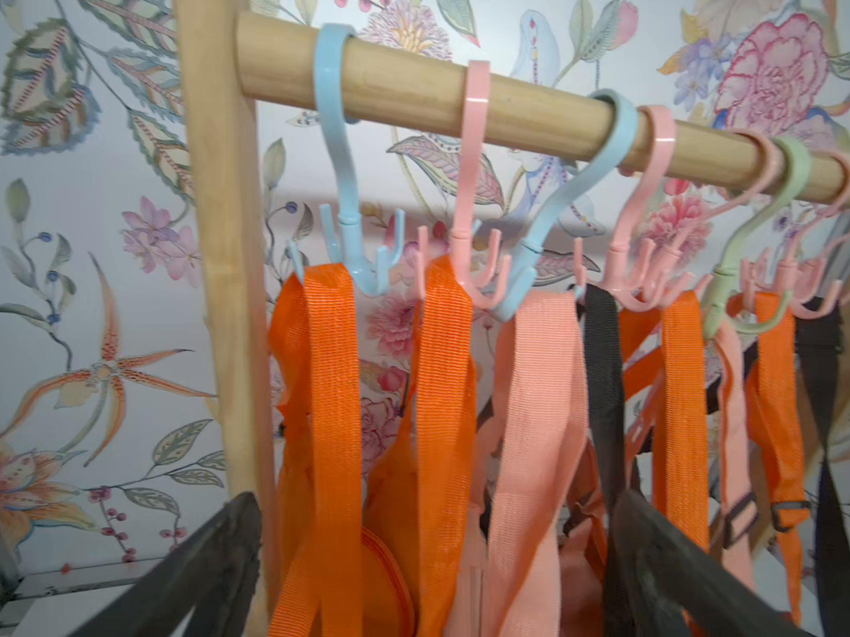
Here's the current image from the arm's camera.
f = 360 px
From the end effector fingertips to the orange strap at (775, 430) it is 0.318 m.
